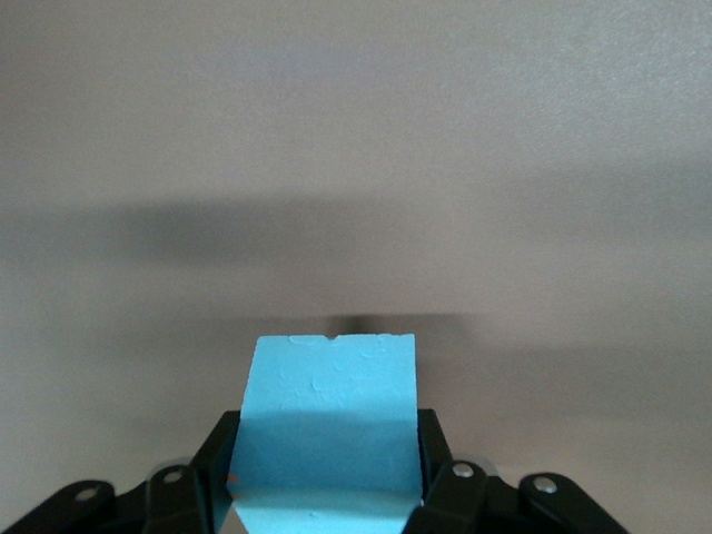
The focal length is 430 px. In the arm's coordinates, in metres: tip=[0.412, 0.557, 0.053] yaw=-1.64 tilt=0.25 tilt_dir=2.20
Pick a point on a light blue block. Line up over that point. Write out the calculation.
Light blue block: pixel (330, 423)
Spot straight below the gripper: (330, 425)
Offset right in the image ≈ 0.006 m
Offset up in the image ≈ 0.016 m
Image right, in the arm's axes = (cos(yaw), sin(yaw)) = (cos(-1.64), sin(-1.64)) = (-0.069, -0.998)
Image up, in the arm's axes = (-sin(yaw), cos(yaw)) = (0.998, -0.069)
Move = offset right * image right + offset up * image up = 0.006 * (-0.069, -0.998) + 0.016 * (0.998, -0.069) = (0.016, -0.007) m
New position = tip + move = (0.412, 0.557) + (0.016, -0.007) = (0.428, 0.550) m
Length of the move = sqrt(0.016^2 + (-0.007)^2) = 0.017 m
Lined up before the move (within 0.02 m)? 0.017 < 0.02, so yes
